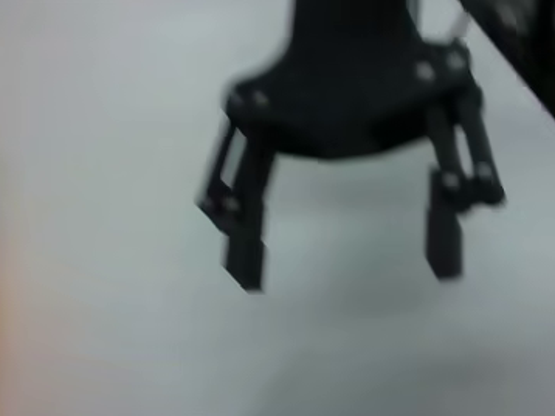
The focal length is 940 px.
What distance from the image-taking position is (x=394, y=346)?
39.2cm

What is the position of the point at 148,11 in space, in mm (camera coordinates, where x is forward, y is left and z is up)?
(601, 83, 126)

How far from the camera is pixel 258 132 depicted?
0.334 m

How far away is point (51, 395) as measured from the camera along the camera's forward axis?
379mm

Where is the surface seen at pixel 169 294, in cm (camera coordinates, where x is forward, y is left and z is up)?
(41.8, 4.8, -3.8)

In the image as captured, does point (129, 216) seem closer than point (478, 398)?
No

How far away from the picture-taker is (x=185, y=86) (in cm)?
53.8

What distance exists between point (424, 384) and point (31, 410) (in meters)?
0.156

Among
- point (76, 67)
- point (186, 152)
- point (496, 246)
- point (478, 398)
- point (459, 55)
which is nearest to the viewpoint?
point (459, 55)

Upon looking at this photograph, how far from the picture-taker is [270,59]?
55.5 cm

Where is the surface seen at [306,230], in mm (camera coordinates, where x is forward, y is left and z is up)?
(446, -13, -11)

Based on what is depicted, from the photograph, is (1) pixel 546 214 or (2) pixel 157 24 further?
(2) pixel 157 24

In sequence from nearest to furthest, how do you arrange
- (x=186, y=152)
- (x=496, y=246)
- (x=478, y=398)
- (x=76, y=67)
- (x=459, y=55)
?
(x=459, y=55) < (x=478, y=398) < (x=496, y=246) < (x=186, y=152) < (x=76, y=67)

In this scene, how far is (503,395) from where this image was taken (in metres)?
0.372

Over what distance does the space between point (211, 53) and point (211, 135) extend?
8.0 cm

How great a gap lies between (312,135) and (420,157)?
0.567 feet

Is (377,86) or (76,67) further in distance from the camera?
(76,67)

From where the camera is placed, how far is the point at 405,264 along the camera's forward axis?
0.427 m

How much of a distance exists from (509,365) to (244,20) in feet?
0.962

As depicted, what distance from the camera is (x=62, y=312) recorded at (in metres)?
0.412

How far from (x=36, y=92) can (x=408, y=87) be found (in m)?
0.292

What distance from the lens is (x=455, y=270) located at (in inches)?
12.02

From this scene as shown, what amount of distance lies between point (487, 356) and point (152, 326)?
0.455 feet
